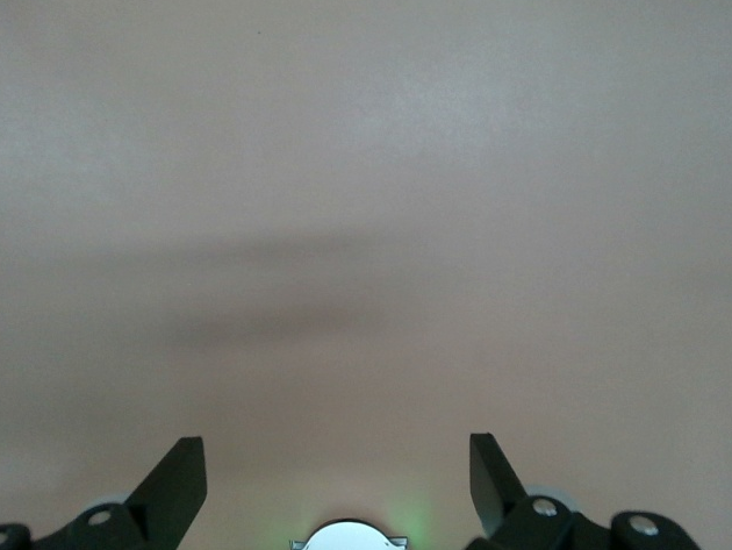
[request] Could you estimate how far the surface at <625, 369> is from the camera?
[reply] Around 63.0cm.
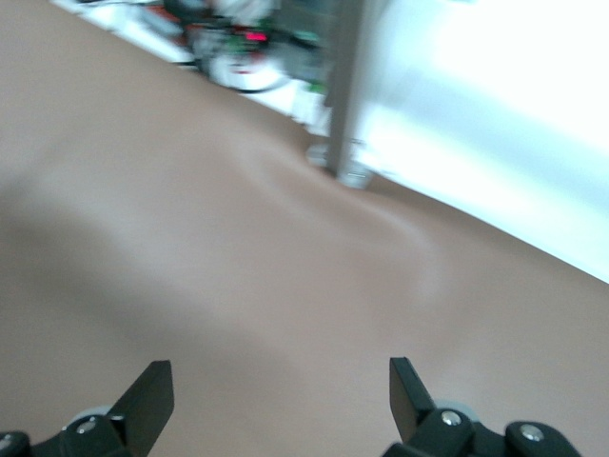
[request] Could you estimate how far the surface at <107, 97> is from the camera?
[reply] Around 56.5cm.
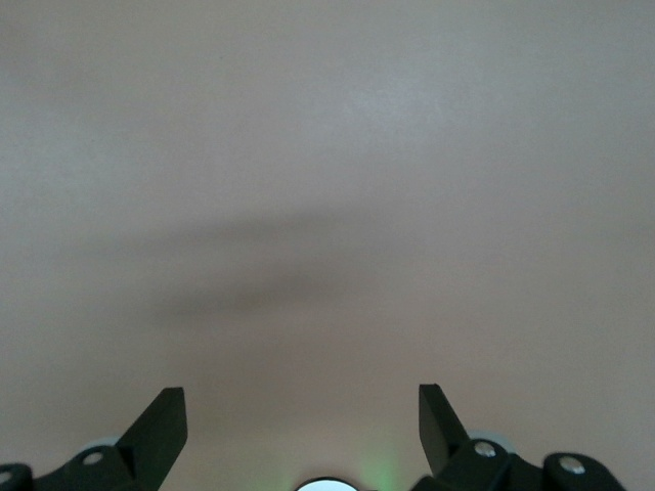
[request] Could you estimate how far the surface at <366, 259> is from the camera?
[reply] Around 60.4cm.
